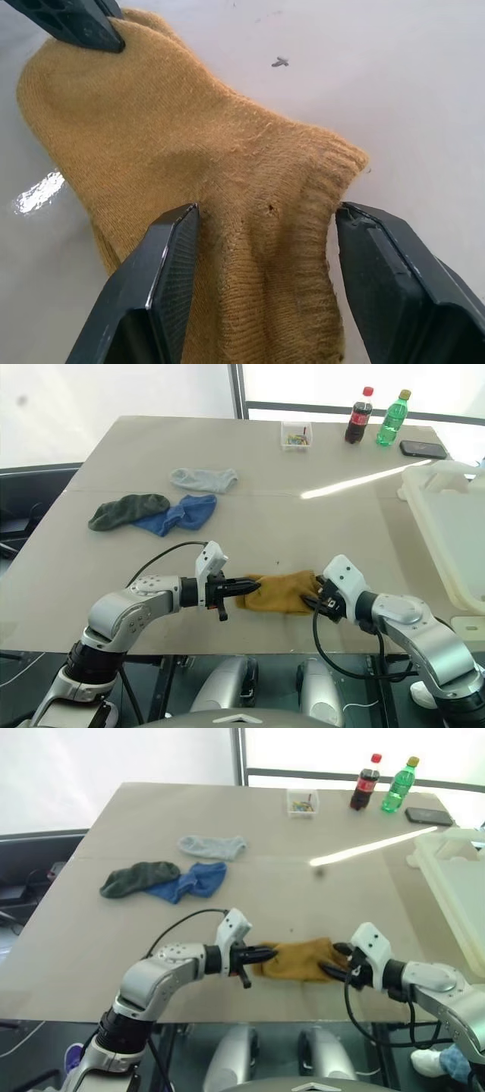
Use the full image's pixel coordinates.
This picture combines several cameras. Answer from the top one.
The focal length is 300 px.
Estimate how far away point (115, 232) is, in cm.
10.3
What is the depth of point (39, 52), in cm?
14.5
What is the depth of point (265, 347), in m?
0.081
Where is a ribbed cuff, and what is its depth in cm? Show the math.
Location: (312, 235)
Edge pixels: (311, 341), (335, 139)
Size in pixels = sqrt((335 - 311)^2 + (341 - 139)^2) = 203 px
Actual size ≈ 5.8 cm
Depth = focal length * actual size / size in pixels = 300 * 5.8 / 203 = 8.6 cm
